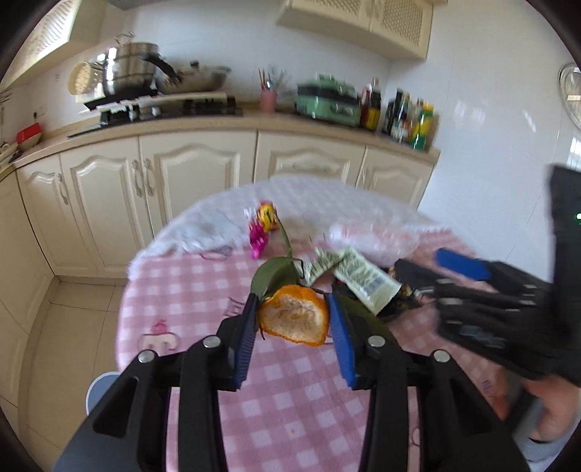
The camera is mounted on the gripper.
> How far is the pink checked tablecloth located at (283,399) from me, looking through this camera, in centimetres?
About 13.1 cm from the camera.
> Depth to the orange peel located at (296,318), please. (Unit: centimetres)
Maybe 11.4 cm.
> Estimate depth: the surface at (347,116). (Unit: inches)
31.1 in or so.
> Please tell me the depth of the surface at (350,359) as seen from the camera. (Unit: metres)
0.070 m.
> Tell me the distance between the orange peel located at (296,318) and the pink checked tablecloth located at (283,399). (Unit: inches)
That's roughly 2.9 in.
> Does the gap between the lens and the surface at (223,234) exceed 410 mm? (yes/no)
No.
